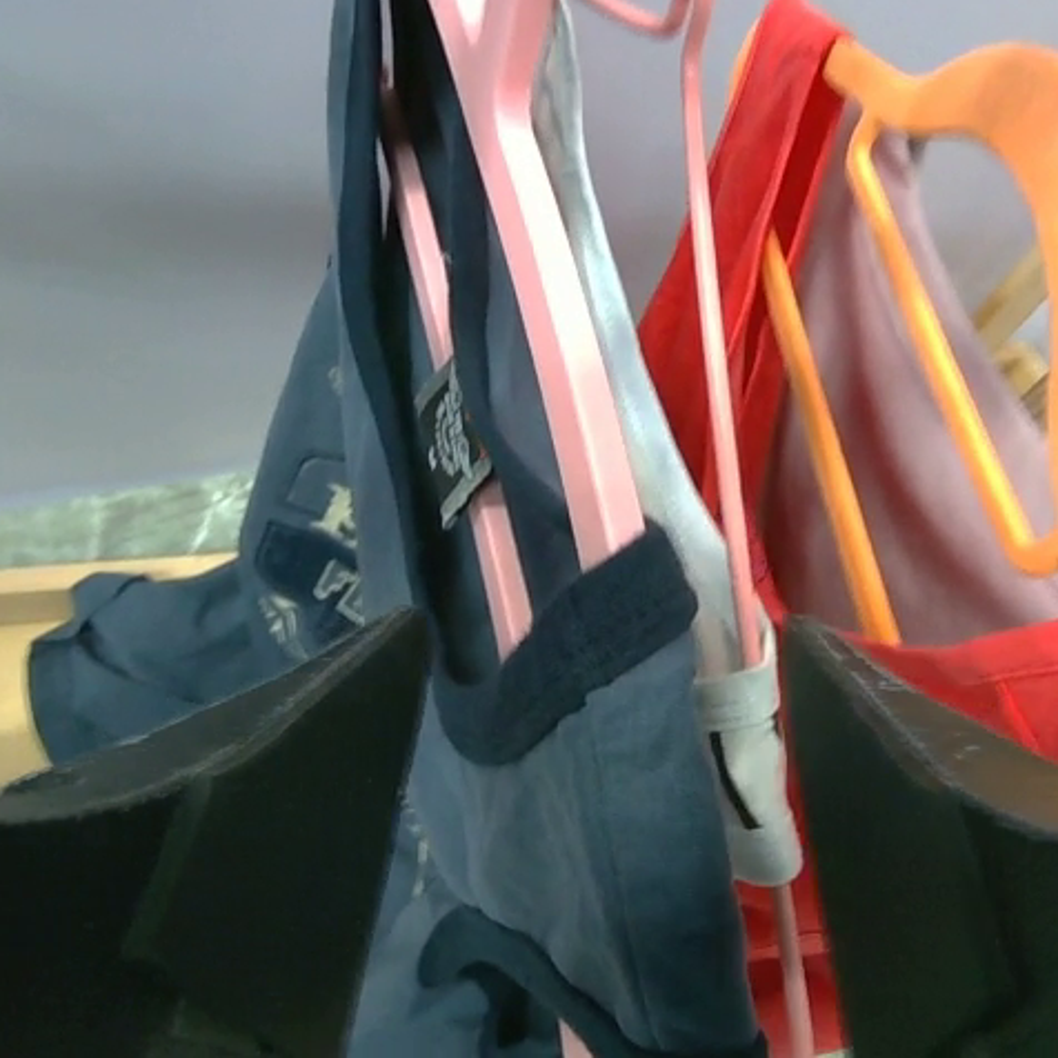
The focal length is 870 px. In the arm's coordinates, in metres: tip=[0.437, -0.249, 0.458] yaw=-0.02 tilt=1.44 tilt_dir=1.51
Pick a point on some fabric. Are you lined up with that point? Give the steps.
Fabric: pixel (563, 803)
Where the gripper would land if lowered straight down: (602, 633)
Error right in the image ≈ -0.004 m
Error up in the image ≈ -0.028 m
Image right, in the arm's axes = (cos(yaw), sin(yaw)) = (cos(-0.02), sin(-0.02)) = (1.000, -0.020)
Image up, in the arm's axes = (-sin(yaw), cos(yaw)) = (0.020, 1.000)
Move = error right * image right + error up * image up = -0.004 * (1.000, -0.020) + (-0.028) * (0.020, 1.000) = (-0.005, -0.028) m
New position = tip + move = (0.437, -0.249) + (-0.005, -0.028) = (0.432, -0.277) m
Distance to move = sqrt((-0.005)^2 + (-0.028)^2) = 0.028 m
Lined up (within 0.02 m)? 0.028 >= 0.02, so no
